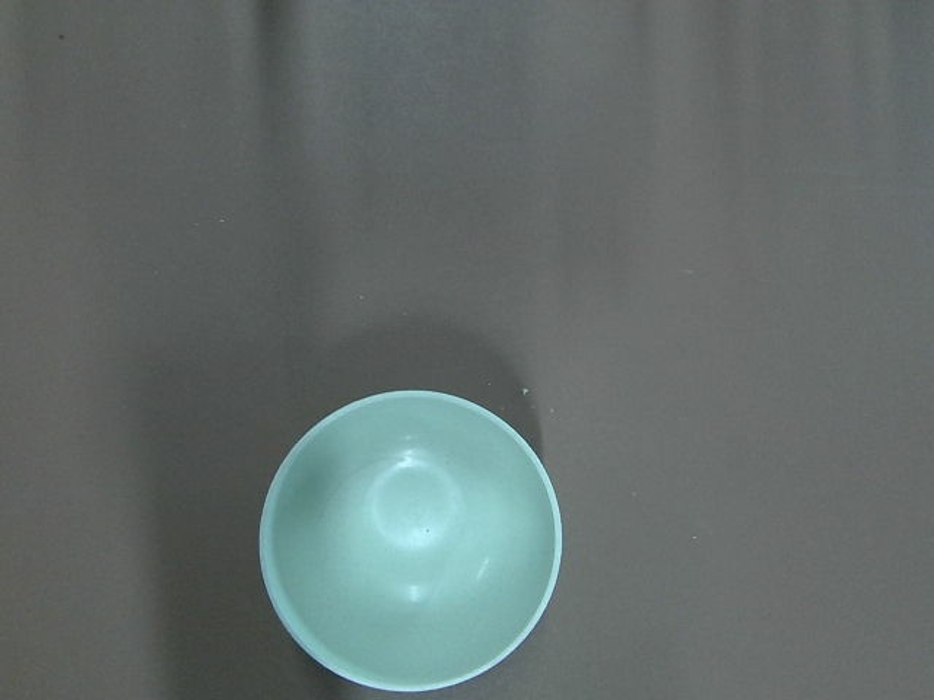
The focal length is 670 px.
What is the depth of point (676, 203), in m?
0.366
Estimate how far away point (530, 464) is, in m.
0.308
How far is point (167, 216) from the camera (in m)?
0.351
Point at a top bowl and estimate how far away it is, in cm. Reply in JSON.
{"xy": [410, 528], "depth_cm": 35.5}
